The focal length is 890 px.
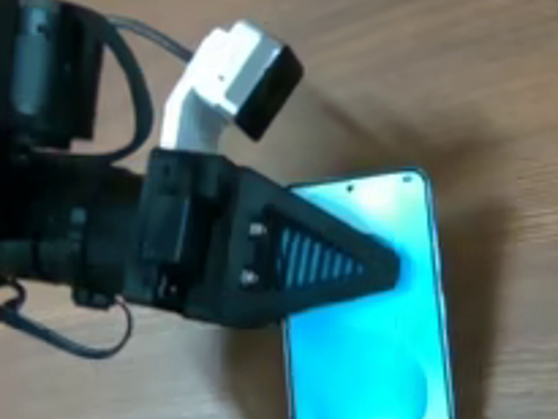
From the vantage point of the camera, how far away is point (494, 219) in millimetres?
394

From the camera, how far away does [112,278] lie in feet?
1.217

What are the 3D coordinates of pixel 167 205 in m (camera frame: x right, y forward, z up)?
(-0.042, 0.347, 0.001)

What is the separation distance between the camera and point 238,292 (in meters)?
0.351

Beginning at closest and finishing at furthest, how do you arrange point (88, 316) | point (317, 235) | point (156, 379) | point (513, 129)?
1. point (317, 235)
2. point (513, 129)
3. point (156, 379)
4. point (88, 316)

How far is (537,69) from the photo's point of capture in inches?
16.29

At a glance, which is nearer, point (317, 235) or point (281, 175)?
point (317, 235)

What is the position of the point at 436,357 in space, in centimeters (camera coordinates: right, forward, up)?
(6.6, 35.9, -6.2)

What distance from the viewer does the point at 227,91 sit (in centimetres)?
38.2

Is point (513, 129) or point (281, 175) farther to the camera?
point (281, 175)

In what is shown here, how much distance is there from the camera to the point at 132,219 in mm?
364

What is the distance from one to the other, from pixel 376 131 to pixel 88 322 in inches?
8.34

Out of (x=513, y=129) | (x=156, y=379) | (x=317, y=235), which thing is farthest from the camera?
(x=156, y=379)

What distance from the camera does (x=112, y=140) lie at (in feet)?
1.972

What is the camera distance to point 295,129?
49.9cm

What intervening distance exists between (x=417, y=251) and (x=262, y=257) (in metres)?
0.069

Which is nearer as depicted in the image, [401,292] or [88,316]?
[401,292]

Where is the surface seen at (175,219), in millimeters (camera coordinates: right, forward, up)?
(-38, 347, -4)

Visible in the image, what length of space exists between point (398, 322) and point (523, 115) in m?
0.119

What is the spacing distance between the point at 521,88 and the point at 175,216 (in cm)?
17.9

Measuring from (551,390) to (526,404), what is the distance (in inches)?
0.46

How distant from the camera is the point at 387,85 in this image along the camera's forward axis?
1.542ft

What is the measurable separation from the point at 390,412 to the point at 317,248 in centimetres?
7.5
